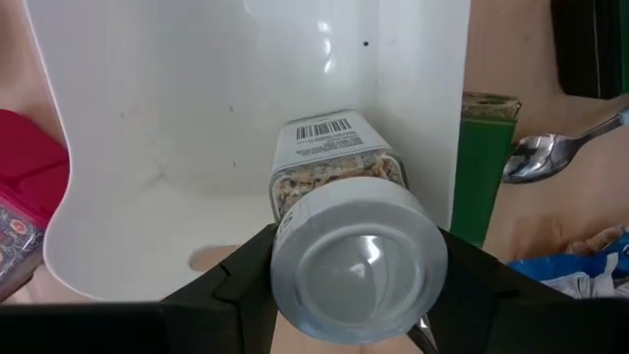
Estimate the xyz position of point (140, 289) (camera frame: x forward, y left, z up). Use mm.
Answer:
(117, 66, -41)

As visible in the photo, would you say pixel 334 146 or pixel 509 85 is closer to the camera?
pixel 334 146

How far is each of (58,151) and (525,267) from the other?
0.267 meters

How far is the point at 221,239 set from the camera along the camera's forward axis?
5.85 inches

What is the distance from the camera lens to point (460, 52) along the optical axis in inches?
3.60

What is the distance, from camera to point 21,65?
6.23 inches

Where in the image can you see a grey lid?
(359, 260)

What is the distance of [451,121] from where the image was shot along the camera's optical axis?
9.9 cm

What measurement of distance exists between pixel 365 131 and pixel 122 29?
4.85 inches

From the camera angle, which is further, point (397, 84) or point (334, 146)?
point (397, 84)

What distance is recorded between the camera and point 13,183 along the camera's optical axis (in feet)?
0.441

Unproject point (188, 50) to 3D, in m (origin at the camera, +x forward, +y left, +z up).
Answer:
(0.157, 0.064, 0.064)

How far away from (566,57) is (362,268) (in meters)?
0.171

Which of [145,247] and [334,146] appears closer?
[334,146]

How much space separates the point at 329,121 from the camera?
0.145 metres

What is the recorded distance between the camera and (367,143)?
0.106 metres

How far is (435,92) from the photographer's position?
10.9 cm

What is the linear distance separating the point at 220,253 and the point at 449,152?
0.102 m

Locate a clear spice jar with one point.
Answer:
[333,167]
